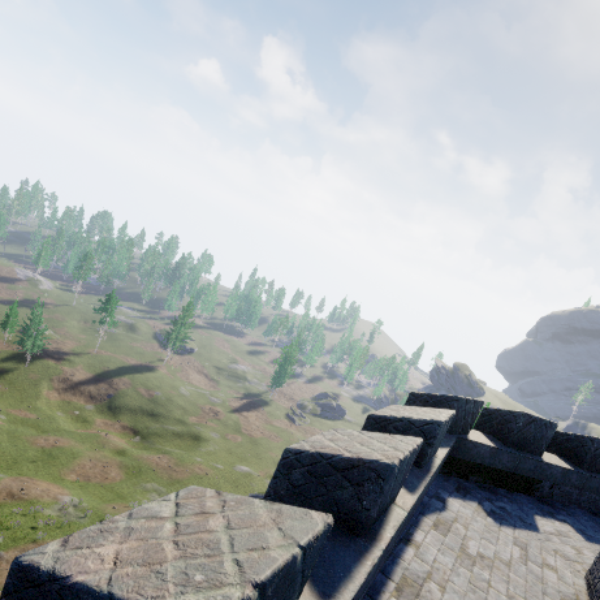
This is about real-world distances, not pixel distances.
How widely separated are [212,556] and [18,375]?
74.5 meters

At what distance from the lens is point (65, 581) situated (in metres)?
2.04

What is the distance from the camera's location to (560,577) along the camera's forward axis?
6.76 m

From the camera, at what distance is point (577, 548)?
26.9ft

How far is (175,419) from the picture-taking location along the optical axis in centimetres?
6831

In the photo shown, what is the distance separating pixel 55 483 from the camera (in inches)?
1640

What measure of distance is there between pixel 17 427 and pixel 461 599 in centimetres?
6016

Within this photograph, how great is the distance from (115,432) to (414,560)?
65.1m

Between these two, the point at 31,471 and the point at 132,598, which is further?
the point at 31,471

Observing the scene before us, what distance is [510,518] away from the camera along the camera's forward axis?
27.9 feet

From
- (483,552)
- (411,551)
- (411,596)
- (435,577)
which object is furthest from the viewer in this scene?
(483,552)

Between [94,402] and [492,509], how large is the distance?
7046cm

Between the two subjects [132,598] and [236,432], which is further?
[236,432]

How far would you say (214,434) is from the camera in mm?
66917

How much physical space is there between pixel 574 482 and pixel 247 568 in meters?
12.3

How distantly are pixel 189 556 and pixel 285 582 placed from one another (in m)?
0.59

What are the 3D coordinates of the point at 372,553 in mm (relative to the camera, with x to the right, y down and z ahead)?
(753, 2623, 3951)

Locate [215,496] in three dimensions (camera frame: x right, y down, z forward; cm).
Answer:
(-64, 153, 312)

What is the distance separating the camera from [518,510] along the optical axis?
9.05 meters

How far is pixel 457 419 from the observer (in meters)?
9.33

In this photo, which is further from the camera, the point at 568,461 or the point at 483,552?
the point at 568,461

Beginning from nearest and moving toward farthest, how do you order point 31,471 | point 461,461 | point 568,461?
point 461,461 < point 568,461 < point 31,471

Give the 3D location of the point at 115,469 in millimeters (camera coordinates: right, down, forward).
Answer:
(-21358, 20197, 48814)
